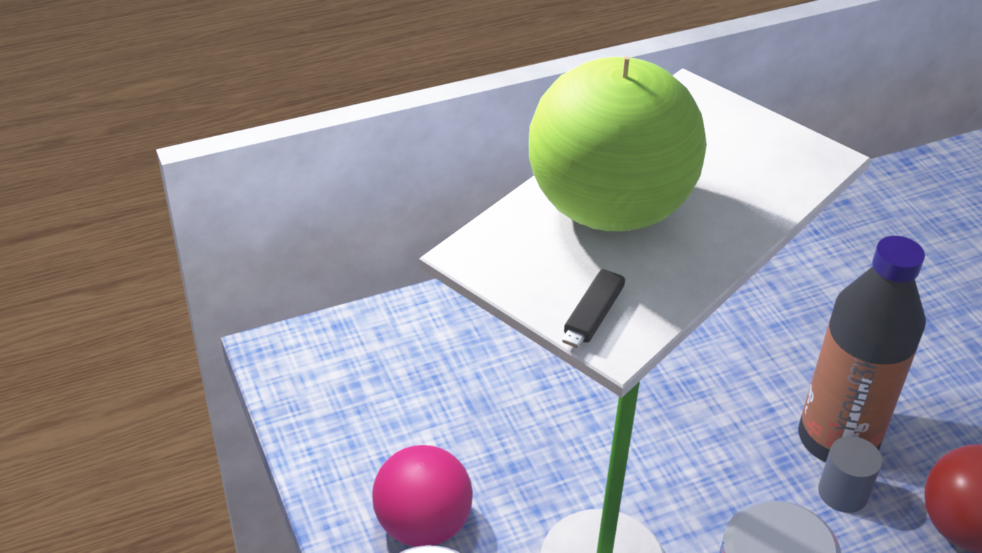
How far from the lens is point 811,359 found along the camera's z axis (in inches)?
38.74

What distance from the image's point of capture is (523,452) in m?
0.911

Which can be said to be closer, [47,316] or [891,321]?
[891,321]

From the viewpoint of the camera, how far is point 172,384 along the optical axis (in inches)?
72.90

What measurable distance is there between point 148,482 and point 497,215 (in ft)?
4.069

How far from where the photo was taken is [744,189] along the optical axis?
636 mm

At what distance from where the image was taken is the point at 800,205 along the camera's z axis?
628 mm

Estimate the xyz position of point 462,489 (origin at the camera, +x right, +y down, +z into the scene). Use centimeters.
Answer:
(-1.8, 13.8, 82.2)

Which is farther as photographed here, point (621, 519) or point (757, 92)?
point (757, 92)

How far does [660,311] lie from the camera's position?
572mm

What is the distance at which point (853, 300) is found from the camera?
82.7 cm

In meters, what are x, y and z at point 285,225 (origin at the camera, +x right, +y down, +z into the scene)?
(-0.170, -0.042, 1.048)

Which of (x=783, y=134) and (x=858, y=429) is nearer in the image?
(x=783, y=134)

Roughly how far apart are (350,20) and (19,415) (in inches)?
44.07

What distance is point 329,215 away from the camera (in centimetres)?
106.0

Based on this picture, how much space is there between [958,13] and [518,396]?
60.8cm

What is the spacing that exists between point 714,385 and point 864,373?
14.5cm
